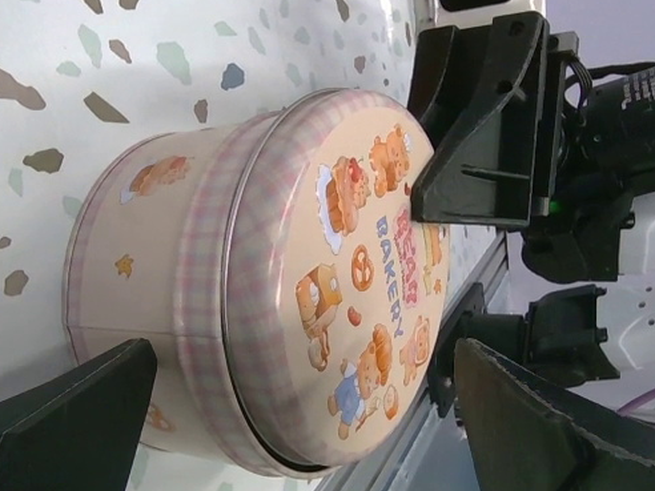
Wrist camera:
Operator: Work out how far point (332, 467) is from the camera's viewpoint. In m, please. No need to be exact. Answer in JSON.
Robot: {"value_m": 0.18}
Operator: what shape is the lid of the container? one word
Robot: round
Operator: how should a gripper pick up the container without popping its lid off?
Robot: grip the body below the lid
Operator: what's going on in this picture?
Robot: a round tin decorated with cartoon bears and baked goods sits on a white speckled surface, with black gripper fingers at the bottom edge and black robotic hardware on the right.
